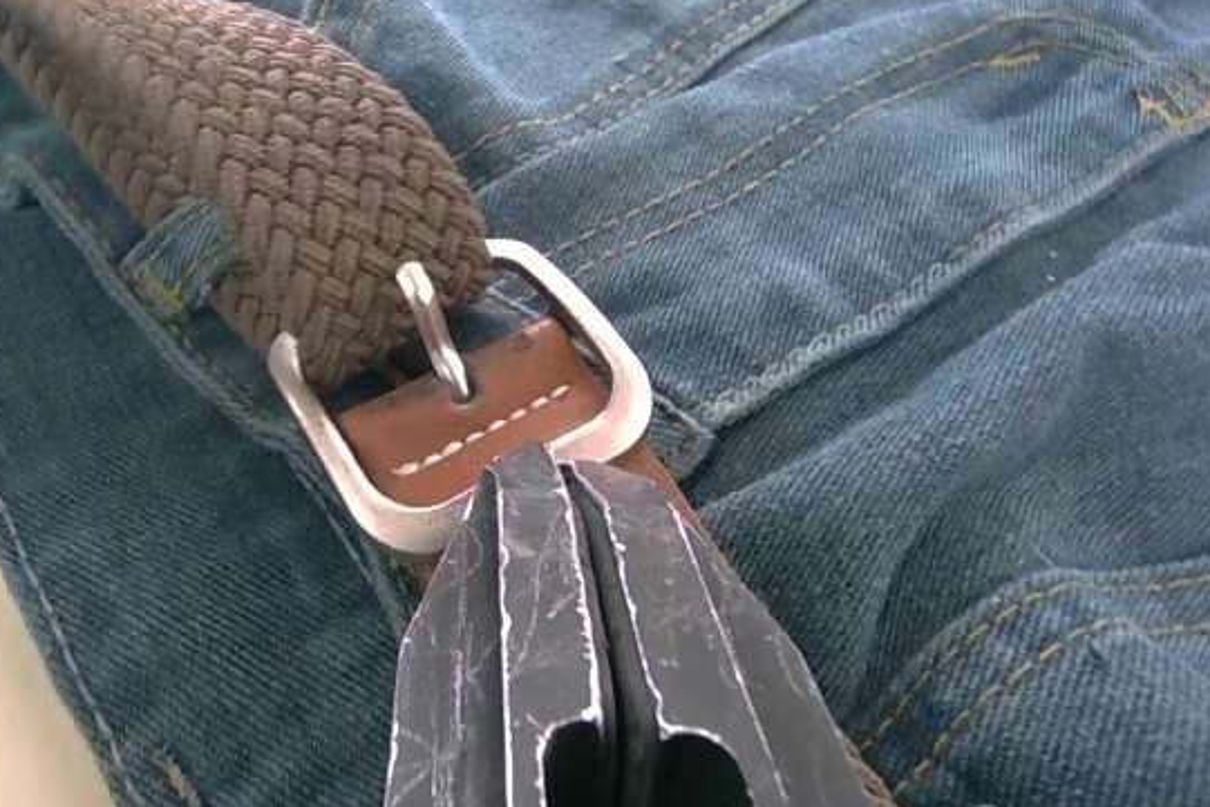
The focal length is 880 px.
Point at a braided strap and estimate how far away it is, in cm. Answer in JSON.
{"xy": [193, 95], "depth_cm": 11.8}
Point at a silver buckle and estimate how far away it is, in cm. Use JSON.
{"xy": [410, 530], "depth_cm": 10.1}
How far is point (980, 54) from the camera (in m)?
0.166
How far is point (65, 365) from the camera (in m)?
0.135
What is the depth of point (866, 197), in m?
0.143
